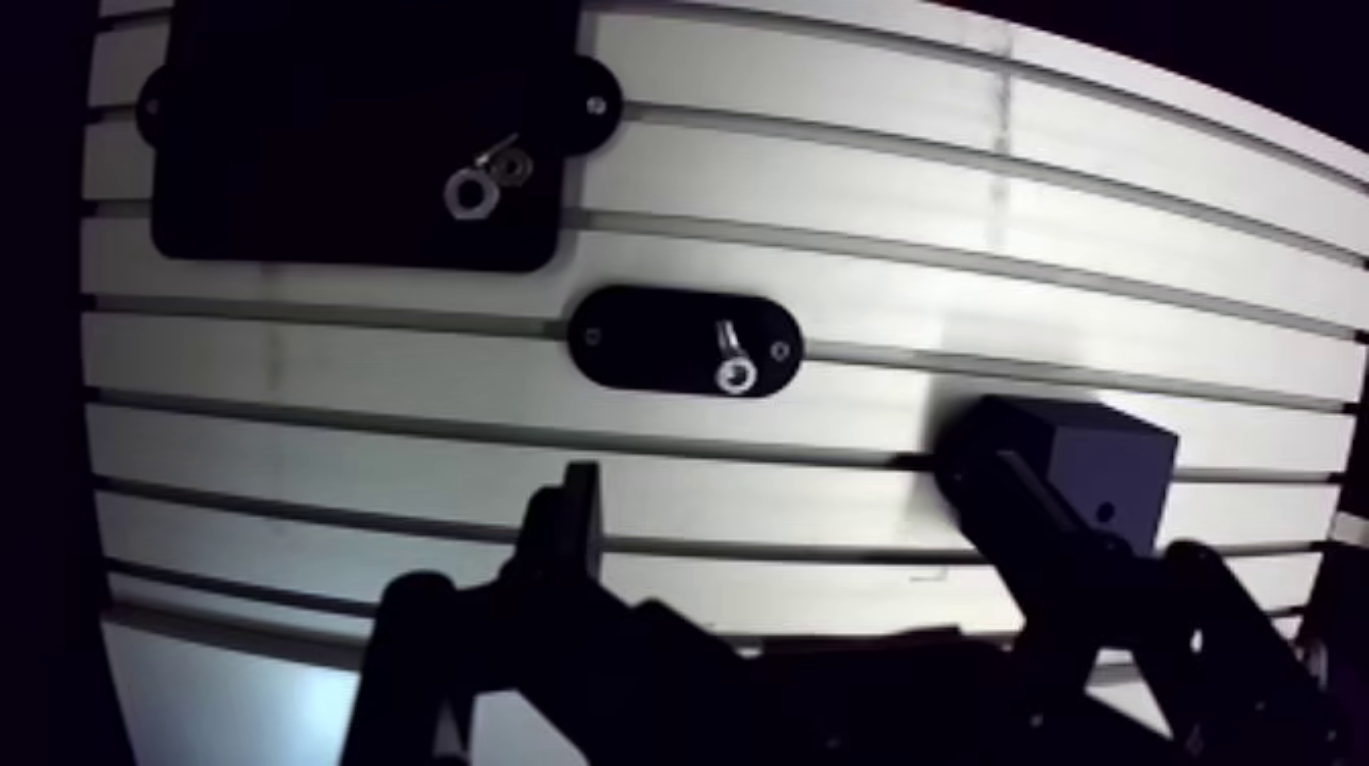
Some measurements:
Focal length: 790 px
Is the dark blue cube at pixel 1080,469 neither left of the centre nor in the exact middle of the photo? Yes.
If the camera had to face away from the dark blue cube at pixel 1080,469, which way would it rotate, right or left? Left.
